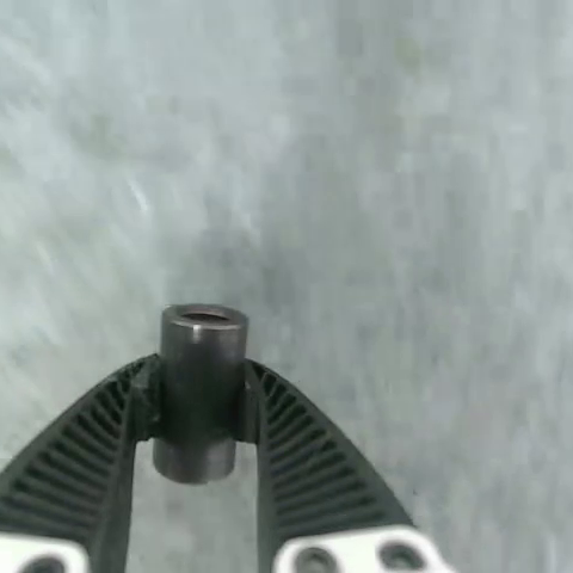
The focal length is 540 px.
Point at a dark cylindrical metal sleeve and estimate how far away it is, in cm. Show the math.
Position in the image: (202, 334)
Edges: (195, 482), (205, 304)
Size in pixels = √((205 − 195)² + (482 − 304)²) = 178 px
Physical size ≈ 3.7 cm
Depth = focal length × physical size / size in pixels = 540 × 3.7 / 178 = 11.2 cm
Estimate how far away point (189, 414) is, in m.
0.111
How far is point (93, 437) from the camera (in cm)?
9.8
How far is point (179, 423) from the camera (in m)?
0.113
